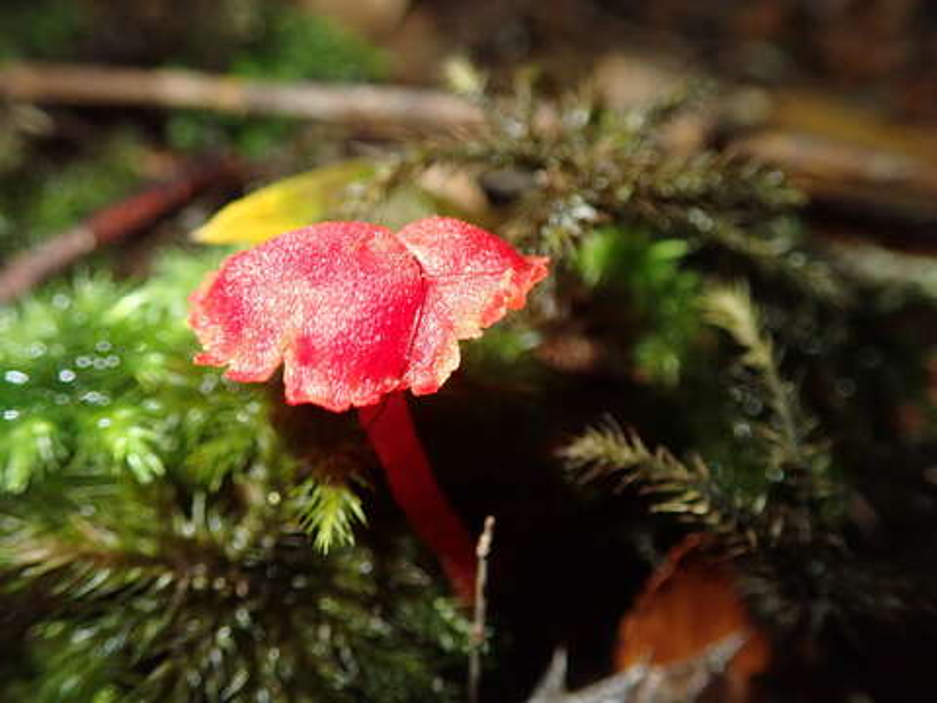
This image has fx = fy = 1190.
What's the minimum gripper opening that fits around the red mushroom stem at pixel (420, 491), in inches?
0.1 inches
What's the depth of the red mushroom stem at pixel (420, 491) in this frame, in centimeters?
7.6 centimeters
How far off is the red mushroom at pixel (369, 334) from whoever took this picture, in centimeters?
6.6 centimeters
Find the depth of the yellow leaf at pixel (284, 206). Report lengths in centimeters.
8.8 centimeters
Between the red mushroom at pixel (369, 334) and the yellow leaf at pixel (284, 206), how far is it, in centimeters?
2.6 centimeters
